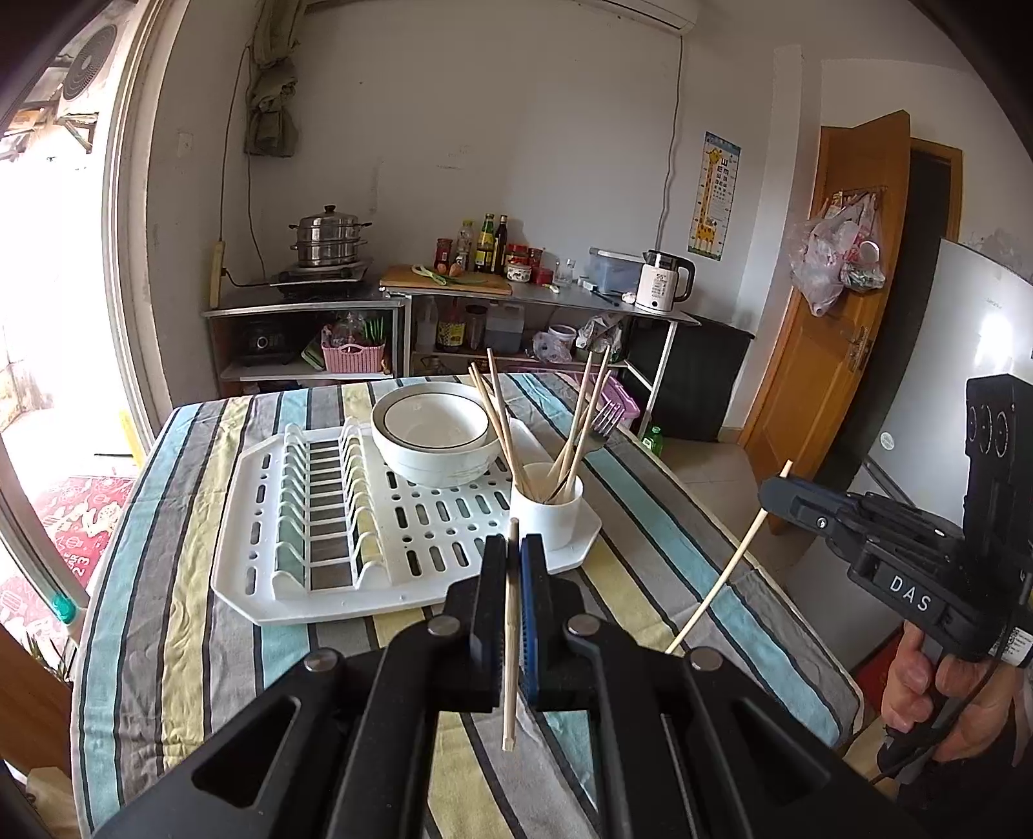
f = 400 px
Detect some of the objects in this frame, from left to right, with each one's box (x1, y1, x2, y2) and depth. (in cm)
1. white plastic dish rack: [211, 420, 601, 625]; 36.6 cm
2. pink plastic basket: [322, 336, 385, 374]; 124.1 cm
3. white bowl: [372, 382, 492, 452]; 46.8 cm
4. white bowl: [372, 424, 501, 489]; 39.2 cm
5. wooden cutting board: [380, 265, 512, 297]; 122.8 cm
6. white bowl: [509, 462, 583, 551]; 35.9 cm
7. clear plastic bag: [533, 332, 571, 363]; 167.7 cm
8. pink plastic basket: [559, 371, 641, 428]; 165.7 cm
9. clear plastic bag: [575, 313, 625, 358]; 170.2 cm
10. white electric kettle: [635, 250, 695, 312]; 132.1 cm

